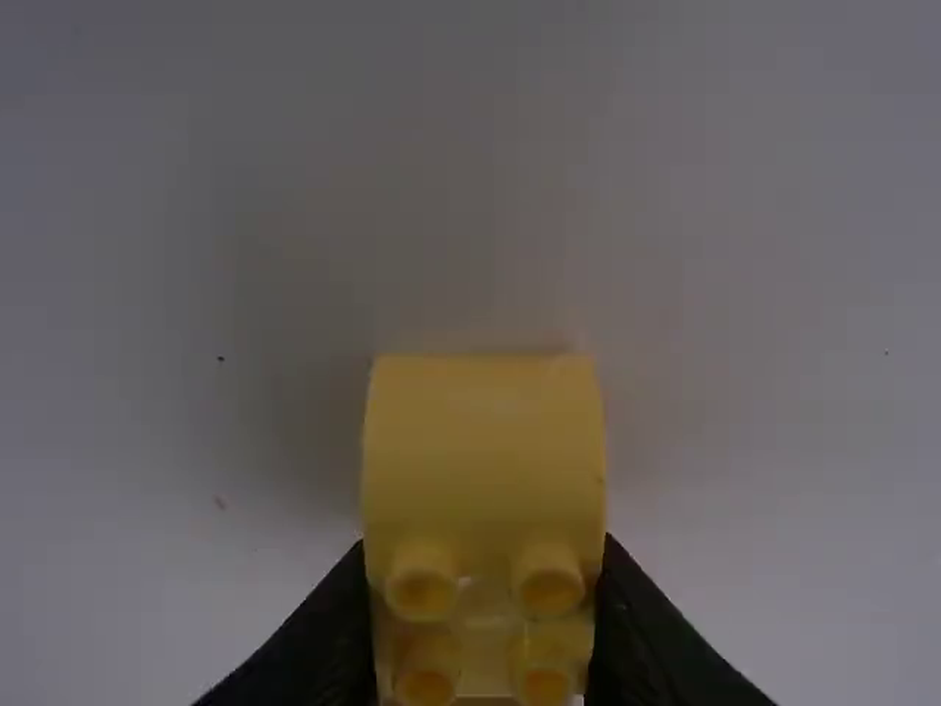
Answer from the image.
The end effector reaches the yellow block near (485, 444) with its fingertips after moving 0.0 centimeters left, 3.0 centimeters up and 0.8 centimeters back.
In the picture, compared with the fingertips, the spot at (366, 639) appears lower.
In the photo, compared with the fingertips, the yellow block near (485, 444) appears higher.
